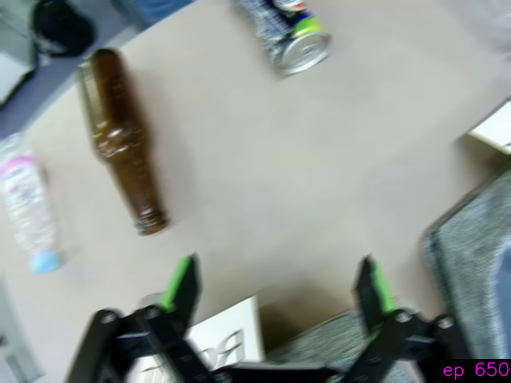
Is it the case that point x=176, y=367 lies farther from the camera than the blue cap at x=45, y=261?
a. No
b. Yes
a. No
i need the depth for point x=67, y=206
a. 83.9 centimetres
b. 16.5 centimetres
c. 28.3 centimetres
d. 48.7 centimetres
c. 28.3 centimetres
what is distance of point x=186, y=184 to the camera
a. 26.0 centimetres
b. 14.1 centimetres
a. 26.0 centimetres
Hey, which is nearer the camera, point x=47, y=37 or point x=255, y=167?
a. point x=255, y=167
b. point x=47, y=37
a. point x=255, y=167
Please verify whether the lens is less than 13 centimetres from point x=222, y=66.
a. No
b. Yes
a. No
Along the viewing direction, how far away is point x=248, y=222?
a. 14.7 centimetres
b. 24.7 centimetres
b. 24.7 centimetres
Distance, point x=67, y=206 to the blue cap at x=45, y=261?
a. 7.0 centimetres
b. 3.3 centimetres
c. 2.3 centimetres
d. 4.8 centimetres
a. 7.0 centimetres
